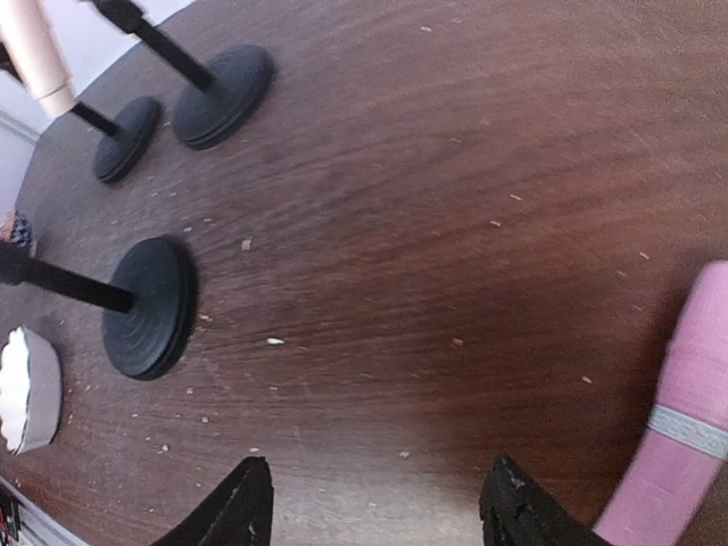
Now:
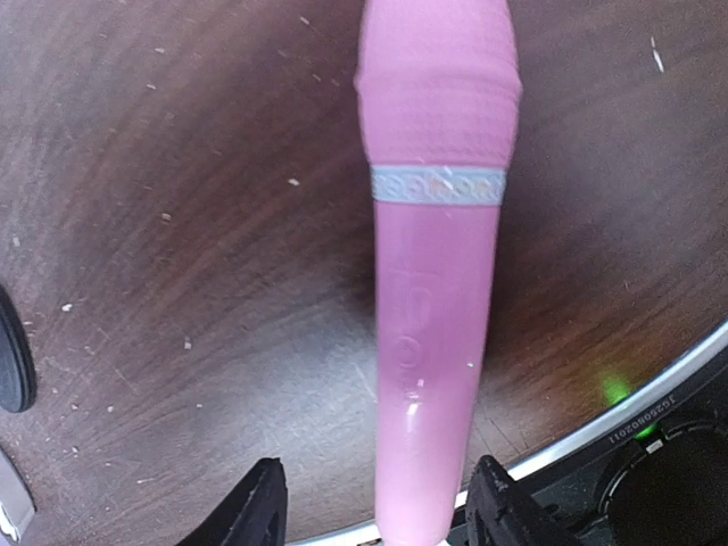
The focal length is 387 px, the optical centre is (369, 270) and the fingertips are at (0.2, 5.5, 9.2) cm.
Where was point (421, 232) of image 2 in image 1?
[677, 462]
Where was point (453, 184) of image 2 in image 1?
[707, 438]
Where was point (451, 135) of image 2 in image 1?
[722, 407]
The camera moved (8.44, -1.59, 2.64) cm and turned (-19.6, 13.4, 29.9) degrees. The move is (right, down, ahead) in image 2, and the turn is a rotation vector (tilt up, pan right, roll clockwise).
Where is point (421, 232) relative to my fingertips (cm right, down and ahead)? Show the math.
In image 1: (677, 462)
Lens distortion: too large to triangulate
Depth ≈ 9.7 cm
Right of the camera = (x − centre x) × depth ÷ focal length = (421 − 369) × 9.7 ÷ 387 = 1.3 cm
Down from the camera = (y − centre y) × depth ÷ focal length = (232 − 270) × 9.7 ÷ 387 = -1.0 cm
Offset = (right, down, depth) − fingertips = (1.3, -1.0, 9.7) − (0.2, 5.5, 9.2) = (1.1, -6.5, 0.5) cm
If I closed now, would that point be between the fingertips? no
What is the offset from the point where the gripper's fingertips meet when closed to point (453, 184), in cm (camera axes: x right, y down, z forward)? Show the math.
In image 1: (707, 438)
Lens distortion: too large to triangulate
Depth ≈ 9.3 cm
Right of the camera = (x − centre x) × depth ÷ focal length = (453 − 369) × 9.3 ÷ 387 = 2.0 cm
Down from the camera = (y − centre y) × depth ÷ focal length = (184 − 270) × 9.3 ÷ 387 = -2.1 cm
Offset = (right, down, depth) − fingertips = (2.0, -2.1, 9.3) − (0.2, 5.5, 9.2) = (1.8, -7.6, 0.1) cm
If I closed now, would that point be between the fingertips? no
